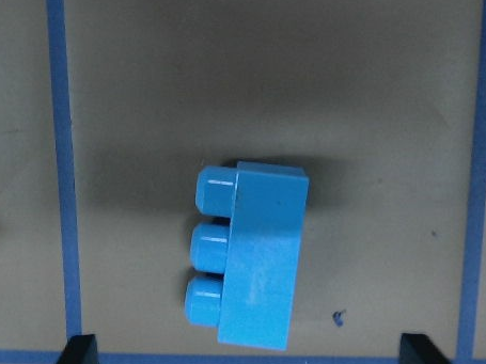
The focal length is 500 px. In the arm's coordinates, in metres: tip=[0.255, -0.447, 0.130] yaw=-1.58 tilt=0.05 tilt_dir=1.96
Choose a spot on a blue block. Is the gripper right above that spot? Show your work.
Blue block: at (246, 301)
Spot straight below the gripper: (249, 252)
Offset right in the picture ≈ -0.002 m
Offset up in the picture ≈ -0.027 m
Picture right, in the arm's axes = (cos(yaw), sin(yaw)) = (cos(-1.58), sin(-1.58)) = (-0.009, -1.000)
Picture up, in the arm's axes = (-sin(yaw), cos(yaw)) = (1.000, -0.009)
Move = offset right × picture right + offset up × picture up = -0.002 × (-0.009, -1.000) + (-0.027) × (1.000, -0.009) = (-0.027, 0.002) m
Goal = tip + move = (0.255, -0.447) + (-0.027, 0.002) = (0.228, -0.445) m
Distance to move = √((-0.027)² + 0.002²) = 0.027 m
Lined up (within 0.02 m)? 0.027 ≥ 0.02, so no
